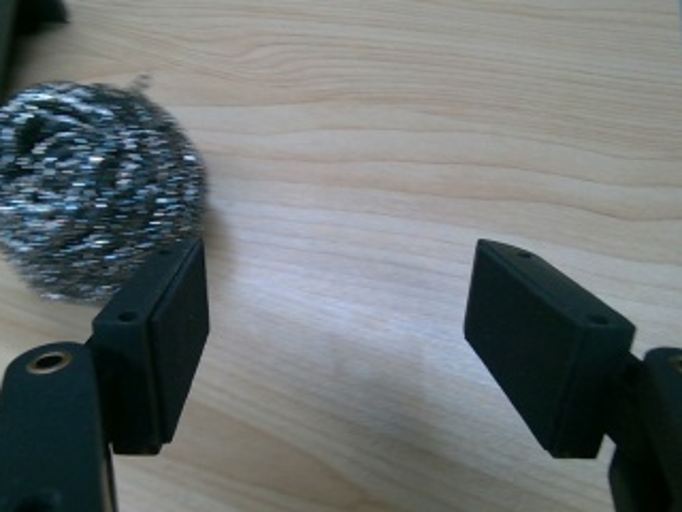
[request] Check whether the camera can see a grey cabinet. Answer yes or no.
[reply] No
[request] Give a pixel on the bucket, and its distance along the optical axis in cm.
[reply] I can't spot any bucket.
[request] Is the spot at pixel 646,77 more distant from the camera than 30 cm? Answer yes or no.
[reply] No
